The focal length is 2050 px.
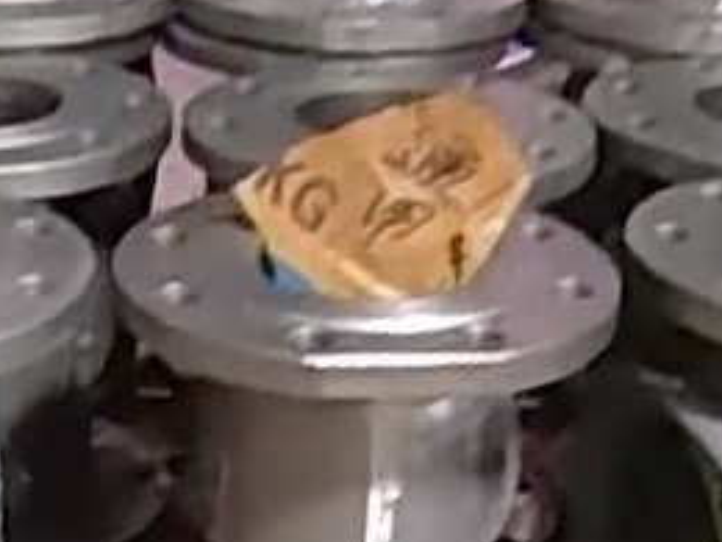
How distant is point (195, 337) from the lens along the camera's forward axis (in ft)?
2.610

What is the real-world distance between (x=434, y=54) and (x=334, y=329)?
1.227 ft

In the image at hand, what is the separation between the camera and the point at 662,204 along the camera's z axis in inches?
37.32

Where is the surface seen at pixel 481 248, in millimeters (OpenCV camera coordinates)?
(50, -9, 864)

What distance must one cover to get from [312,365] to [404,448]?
0.075m

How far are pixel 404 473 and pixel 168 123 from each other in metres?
0.310

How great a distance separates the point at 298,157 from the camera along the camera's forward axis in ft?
2.894

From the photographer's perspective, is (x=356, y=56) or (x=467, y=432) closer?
(x=467, y=432)

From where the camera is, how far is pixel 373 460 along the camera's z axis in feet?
2.744

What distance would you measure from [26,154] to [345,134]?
19.0 centimetres

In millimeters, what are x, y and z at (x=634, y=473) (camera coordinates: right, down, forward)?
(136, 102, 1037)

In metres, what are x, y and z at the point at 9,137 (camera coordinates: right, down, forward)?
(-0.171, -0.065, 0.994)

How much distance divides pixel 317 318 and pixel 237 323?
32 millimetres

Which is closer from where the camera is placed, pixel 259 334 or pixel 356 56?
pixel 259 334

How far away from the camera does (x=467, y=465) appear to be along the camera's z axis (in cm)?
87.6

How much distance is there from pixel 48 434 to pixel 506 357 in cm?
36.3

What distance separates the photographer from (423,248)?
0.873 m

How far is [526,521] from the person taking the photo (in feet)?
3.651

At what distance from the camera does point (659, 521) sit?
100.4 centimetres

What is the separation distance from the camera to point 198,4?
114.5 centimetres
